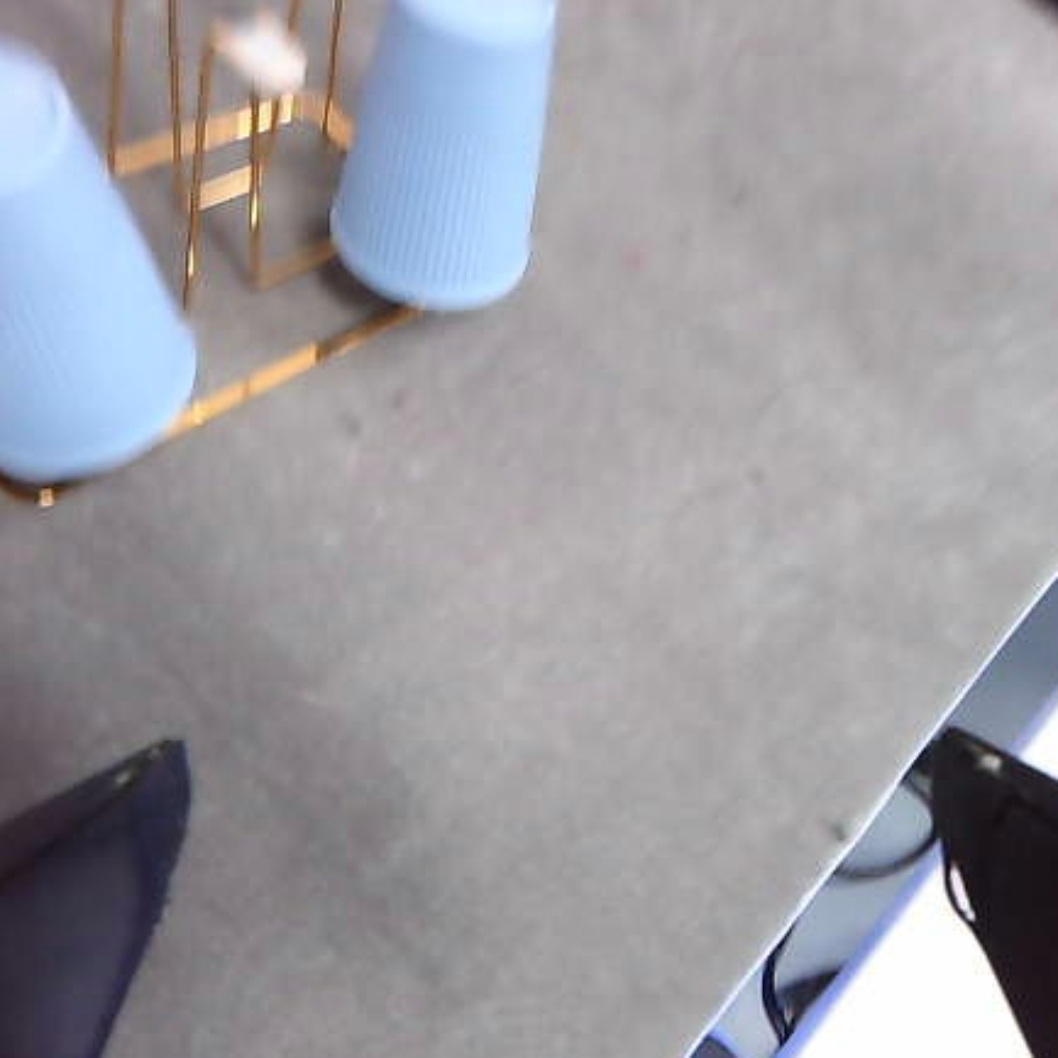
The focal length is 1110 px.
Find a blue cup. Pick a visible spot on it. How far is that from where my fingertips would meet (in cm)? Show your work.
Where the fingertips would meet: pixel (559, 771), depth ≈ 13.3 cm
Blue cup: pixel (431, 216), depth ≈ 41.6 cm
Forward = object depth − fingertip depth = 41.6 − 13.3 = 28.3 cm
Right of the fingertips ≈ -4.8 cm
Down from the fingertips ≈ -15.1 cm
Straight-line distance = √(forward² + right² + down²) = √(28.3² + (-4.8)² + (-15.1)²) = 32.4 cm
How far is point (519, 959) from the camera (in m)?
0.373
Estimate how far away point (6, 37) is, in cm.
52.2
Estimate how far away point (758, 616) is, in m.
0.471
